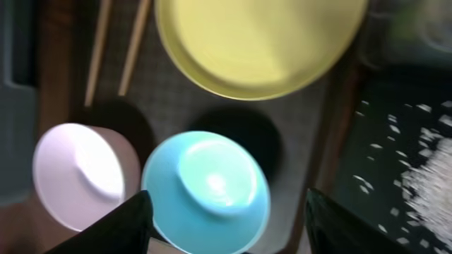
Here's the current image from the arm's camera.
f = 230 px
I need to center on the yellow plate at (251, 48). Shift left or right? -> Right
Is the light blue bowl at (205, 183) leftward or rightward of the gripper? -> Left
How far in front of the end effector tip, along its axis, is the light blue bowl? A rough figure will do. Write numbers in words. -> Thirteen centimetres
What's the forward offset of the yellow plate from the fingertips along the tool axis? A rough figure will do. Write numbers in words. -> Sixteen centimetres
